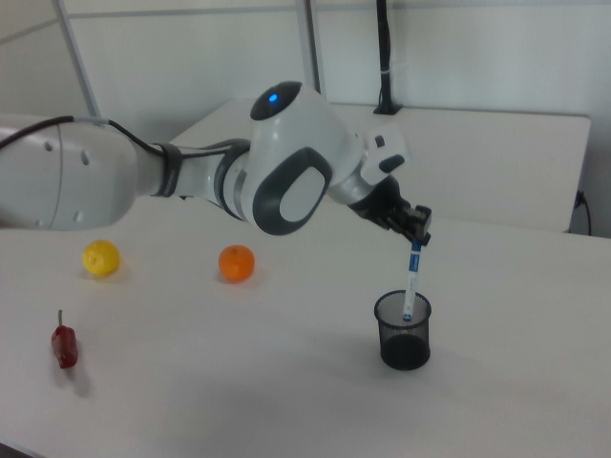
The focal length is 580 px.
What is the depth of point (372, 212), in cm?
79.0
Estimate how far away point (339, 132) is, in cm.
69.7
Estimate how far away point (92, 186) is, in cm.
53.2
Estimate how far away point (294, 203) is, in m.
0.67
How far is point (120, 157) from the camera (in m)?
0.55
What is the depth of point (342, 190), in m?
0.74
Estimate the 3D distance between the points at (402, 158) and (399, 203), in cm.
8.5
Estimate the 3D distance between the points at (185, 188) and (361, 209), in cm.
23.5
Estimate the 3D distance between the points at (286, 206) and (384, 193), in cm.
16.8
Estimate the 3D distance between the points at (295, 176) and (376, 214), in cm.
17.5
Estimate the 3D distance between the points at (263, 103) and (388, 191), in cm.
21.3
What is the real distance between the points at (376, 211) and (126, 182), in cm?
35.5
